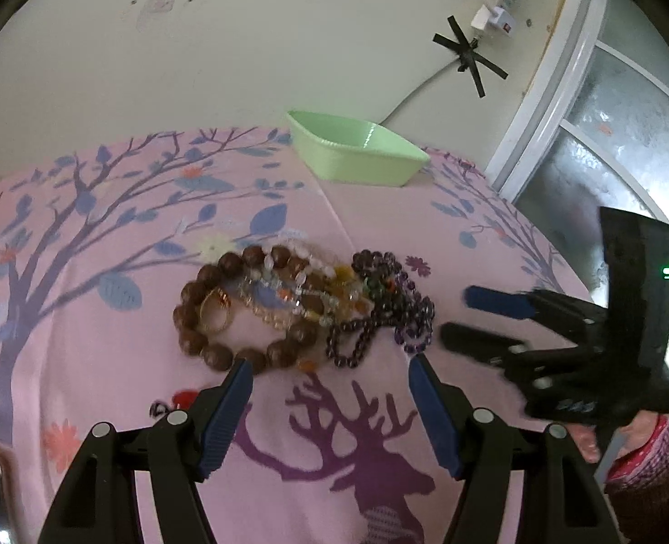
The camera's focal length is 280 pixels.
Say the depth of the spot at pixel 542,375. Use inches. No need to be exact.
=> approx. 4 inches
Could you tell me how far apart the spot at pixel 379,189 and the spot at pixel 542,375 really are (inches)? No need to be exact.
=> approx. 11 inches
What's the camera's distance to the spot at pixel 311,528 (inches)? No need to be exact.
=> approx. 4 inches
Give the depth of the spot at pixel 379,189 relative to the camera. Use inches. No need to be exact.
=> approx. 14 inches
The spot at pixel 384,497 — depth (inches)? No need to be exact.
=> approx. 4 inches
